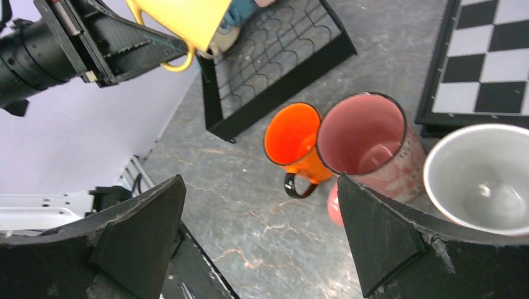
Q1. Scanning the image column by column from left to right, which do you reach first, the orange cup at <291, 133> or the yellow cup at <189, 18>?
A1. the yellow cup

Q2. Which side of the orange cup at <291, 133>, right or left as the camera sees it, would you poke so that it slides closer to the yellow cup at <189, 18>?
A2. right

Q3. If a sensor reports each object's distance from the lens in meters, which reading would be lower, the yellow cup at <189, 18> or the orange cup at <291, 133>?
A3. the yellow cup

